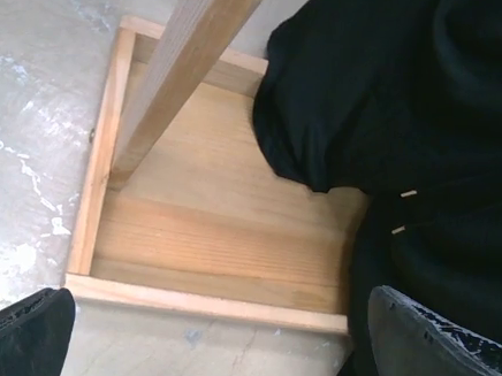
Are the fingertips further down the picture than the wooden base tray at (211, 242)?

yes

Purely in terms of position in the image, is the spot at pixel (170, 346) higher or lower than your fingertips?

lower

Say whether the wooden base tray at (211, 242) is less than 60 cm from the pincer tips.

yes

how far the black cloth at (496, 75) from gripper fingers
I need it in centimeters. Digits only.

27.0

